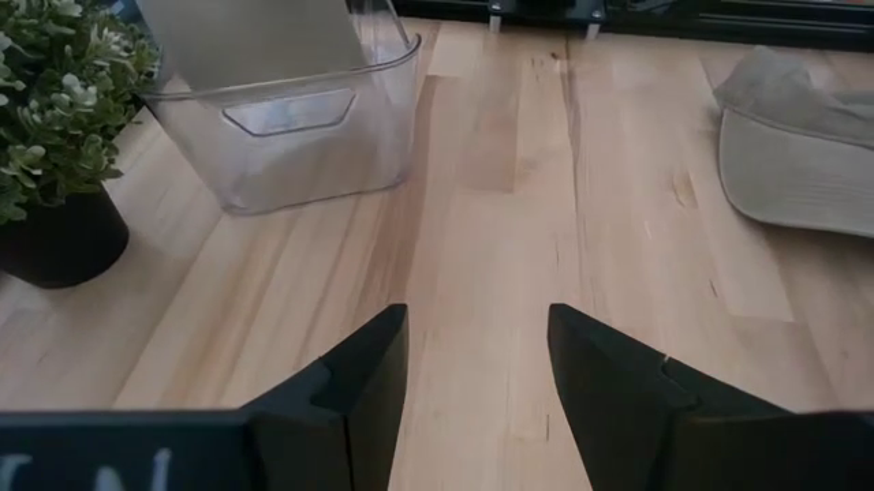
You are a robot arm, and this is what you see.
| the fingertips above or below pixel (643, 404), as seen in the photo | Above. |
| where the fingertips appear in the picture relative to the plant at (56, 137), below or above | Below. |
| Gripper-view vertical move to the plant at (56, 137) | Up. |
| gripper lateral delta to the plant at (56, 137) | Left: 175 mm. |
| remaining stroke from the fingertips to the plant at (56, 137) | 96 mm. |
